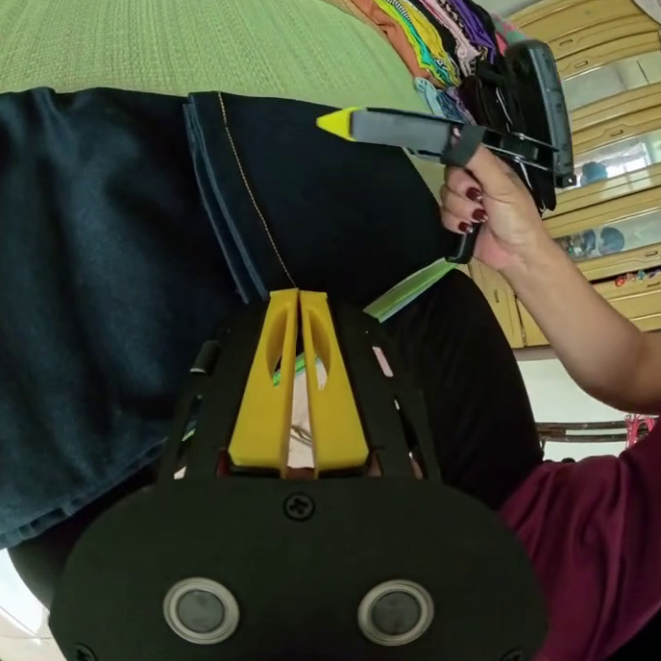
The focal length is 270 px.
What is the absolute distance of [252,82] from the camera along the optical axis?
272mm

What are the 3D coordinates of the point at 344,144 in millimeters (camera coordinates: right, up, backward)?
(24, 244, -310)

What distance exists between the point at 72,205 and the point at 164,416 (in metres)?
0.174

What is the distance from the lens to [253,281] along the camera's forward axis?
0.216m

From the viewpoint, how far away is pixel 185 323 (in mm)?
181

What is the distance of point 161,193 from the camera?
175mm

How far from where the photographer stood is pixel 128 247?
15.7 centimetres

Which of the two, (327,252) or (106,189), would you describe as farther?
(327,252)

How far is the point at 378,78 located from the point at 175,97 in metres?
0.583

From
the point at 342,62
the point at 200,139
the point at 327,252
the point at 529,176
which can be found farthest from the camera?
the point at 529,176

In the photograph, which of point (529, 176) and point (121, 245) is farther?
point (529, 176)

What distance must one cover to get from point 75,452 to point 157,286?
0.135 metres

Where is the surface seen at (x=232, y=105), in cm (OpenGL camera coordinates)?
(-9.8, 23.5, -21.0)

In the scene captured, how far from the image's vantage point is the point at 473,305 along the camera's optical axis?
1.591 ft

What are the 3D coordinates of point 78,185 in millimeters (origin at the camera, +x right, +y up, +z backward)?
(-190, 107, -129)

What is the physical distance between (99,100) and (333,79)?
0.443 meters

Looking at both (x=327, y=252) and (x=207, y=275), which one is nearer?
(x=207, y=275)

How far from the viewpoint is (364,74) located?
18.18 inches

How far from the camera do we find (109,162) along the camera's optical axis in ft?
0.468

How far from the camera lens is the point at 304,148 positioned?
0.891 feet

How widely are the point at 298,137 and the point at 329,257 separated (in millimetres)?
152

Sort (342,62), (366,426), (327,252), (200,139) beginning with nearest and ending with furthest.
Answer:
(366,426) → (200,139) → (327,252) → (342,62)
